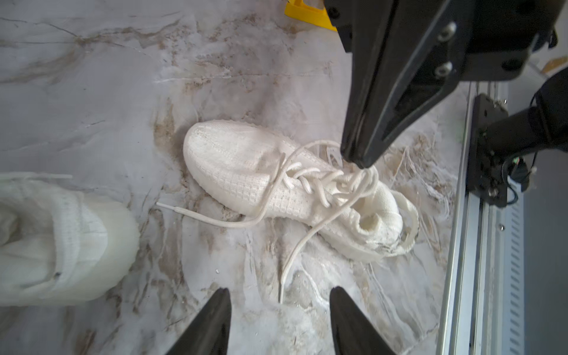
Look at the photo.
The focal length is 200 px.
Someone ordered these by distance from the lens, farthest first: the shoe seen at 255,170, then the yellow block seen at 298,12. Is that wrong or correct?
1: wrong
2: correct
1
Which direction should the shoe be pushed, away from the camera or toward the camera, so it ends up the same distance from the lens as the yellow block seen at 298,12?
1: away from the camera
2: toward the camera
1
